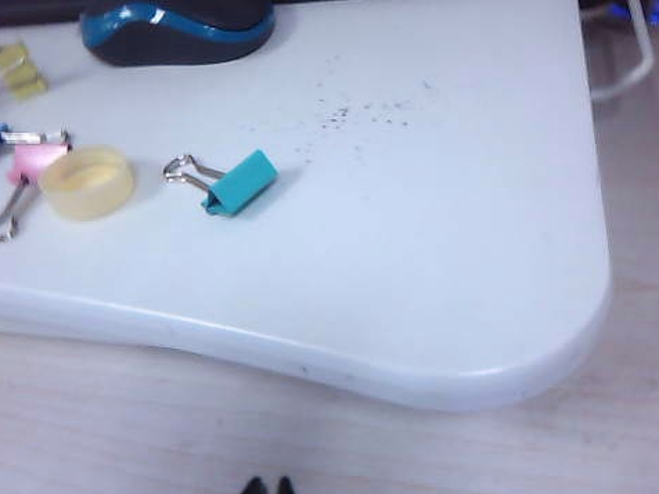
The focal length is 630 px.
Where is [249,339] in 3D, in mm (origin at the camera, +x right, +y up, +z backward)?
(-24, -28, -190)

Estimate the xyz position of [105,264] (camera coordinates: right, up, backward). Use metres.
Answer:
(-0.078, -0.006, -0.219)

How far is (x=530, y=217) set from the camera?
20.6 cm

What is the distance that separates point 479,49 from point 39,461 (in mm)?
248

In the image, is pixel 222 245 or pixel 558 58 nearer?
pixel 222 245

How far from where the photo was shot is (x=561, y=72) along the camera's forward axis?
0.862 ft

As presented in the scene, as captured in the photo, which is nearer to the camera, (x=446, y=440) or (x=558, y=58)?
(x=446, y=440)

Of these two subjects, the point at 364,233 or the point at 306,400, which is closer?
the point at 364,233

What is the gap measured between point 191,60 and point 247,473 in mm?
199

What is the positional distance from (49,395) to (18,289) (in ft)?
0.19

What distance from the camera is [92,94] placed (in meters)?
0.31

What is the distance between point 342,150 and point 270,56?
91mm

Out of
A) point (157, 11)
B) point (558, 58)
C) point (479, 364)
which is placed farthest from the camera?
point (157, 11)

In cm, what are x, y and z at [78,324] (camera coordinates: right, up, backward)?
(-8.5, -2.6, -21.5)

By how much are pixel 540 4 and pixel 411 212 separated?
15.8cm

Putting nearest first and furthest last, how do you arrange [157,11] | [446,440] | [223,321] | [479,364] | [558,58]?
[479,364], [223,321], [446,440], [558,58], [157,11]

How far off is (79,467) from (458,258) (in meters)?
0.15

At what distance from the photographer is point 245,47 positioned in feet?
1.01

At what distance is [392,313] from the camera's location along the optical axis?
18.7cm

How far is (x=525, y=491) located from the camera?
0.20 m

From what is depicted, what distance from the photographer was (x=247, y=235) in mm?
219

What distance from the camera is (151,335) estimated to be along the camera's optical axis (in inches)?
8.07

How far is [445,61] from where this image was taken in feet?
0.93
